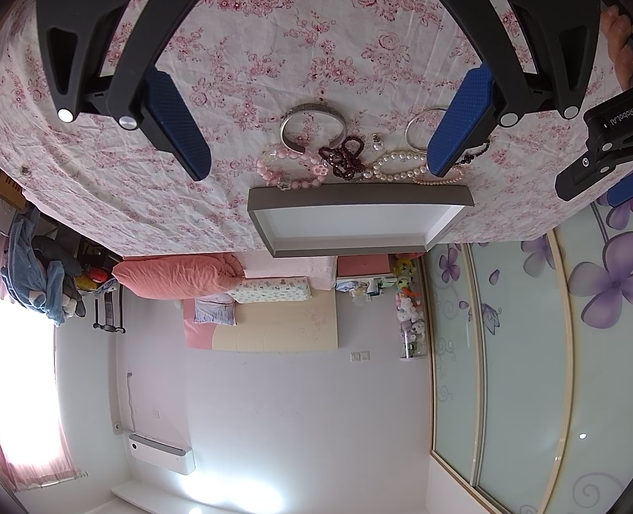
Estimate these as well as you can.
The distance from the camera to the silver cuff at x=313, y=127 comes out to 24cm.
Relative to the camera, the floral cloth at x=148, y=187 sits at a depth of 31cm.
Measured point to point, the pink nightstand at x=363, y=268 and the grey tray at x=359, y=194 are 183cm apart.
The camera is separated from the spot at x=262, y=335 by 227cm.
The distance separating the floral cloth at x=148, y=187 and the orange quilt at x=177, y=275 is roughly 103cm.
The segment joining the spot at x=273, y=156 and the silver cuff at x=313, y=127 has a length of 6cm.
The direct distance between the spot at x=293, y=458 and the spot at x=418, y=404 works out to 132cm.
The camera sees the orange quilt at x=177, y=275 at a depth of 120cm.
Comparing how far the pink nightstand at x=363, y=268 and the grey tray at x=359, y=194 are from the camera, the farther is the pink nightstand.
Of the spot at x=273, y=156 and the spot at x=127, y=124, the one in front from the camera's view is the spot at x=127, y=124.
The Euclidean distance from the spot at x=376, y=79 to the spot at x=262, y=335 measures 233cm.
